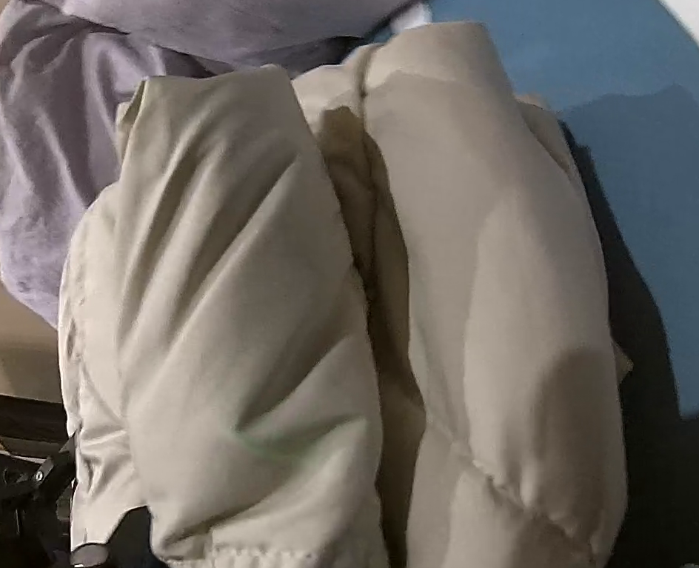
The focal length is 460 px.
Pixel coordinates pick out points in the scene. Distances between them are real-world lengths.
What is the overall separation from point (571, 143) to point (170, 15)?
0.26 m

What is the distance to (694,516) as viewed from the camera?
8.5 cm

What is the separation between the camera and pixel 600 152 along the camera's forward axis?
0.448 ft

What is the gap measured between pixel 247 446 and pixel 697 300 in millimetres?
122

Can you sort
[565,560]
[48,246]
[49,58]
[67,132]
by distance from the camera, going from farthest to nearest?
[48,246]
[67,132]
[49,58]
[565,560]

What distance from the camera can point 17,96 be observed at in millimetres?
318

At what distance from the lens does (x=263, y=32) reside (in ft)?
0.88

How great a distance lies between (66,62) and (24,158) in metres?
0.11

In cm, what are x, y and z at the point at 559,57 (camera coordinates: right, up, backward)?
(8.4, 9.4, -15.5)

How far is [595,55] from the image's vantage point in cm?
14.1

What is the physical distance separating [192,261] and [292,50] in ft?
0.90

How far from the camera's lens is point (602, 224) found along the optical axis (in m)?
0.13

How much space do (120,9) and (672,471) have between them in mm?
377

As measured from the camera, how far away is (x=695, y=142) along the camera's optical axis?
10.7 cm

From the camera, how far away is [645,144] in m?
0.12

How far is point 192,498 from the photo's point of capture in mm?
68

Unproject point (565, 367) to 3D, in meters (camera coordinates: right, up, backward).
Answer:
(0.036, -0.013, -0.068)

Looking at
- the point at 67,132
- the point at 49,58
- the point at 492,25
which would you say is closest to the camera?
the point at 492,25

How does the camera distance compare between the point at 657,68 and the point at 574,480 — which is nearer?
the point at 574,480

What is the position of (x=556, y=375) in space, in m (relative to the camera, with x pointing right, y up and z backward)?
(0.034, -0.014, -0.068)

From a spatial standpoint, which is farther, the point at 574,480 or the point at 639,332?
the point at 639,332

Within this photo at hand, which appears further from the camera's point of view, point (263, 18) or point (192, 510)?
point (263, 18)

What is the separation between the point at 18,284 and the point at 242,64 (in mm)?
508
